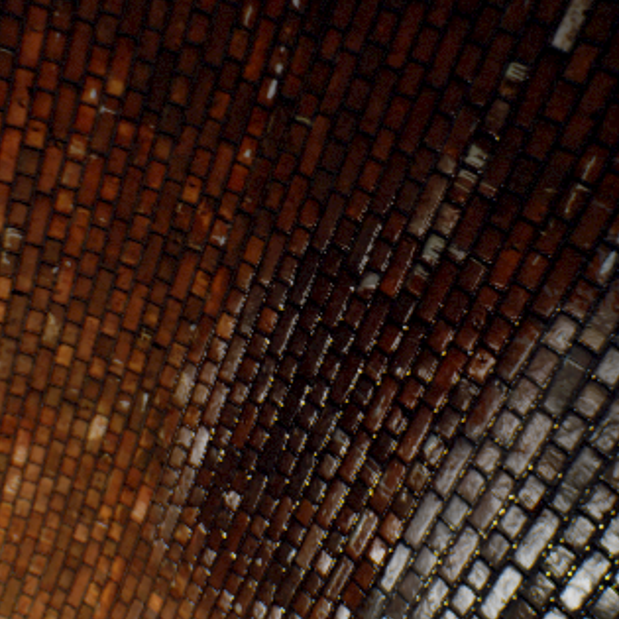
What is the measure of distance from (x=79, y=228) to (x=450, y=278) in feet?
5.81

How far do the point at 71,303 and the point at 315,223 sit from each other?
4.46ft

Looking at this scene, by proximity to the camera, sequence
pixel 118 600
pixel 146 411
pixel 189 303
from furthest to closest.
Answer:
pixel 118 600
pixel 146 411
pixel 189 303

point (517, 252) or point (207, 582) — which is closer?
point (517, 252)

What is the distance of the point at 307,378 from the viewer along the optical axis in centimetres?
289

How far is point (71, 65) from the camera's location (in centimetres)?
263

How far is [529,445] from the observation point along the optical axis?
2282mm

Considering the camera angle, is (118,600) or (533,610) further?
(118,600)

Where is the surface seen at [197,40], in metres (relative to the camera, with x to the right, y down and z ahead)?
(-0.47, -1.15, 2.55)

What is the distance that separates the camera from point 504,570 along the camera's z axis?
7.96 ft

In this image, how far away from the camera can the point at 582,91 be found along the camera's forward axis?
6.40 feet

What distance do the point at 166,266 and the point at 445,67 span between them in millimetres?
1587

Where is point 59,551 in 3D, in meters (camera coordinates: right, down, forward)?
(-1.46, 1.38, 3.95)

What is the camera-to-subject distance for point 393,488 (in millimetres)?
2703

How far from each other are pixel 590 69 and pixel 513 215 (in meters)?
0.54

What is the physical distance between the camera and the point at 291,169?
104 inches

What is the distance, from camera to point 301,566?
3.12 m

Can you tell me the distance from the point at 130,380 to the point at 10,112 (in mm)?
1426

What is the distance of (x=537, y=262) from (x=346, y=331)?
2.89 ft

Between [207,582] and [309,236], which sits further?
[207,582]

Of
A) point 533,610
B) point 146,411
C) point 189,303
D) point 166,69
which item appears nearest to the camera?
point 533,610

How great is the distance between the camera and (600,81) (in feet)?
6.27

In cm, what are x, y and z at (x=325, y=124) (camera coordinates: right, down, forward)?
(7, -77, 252)
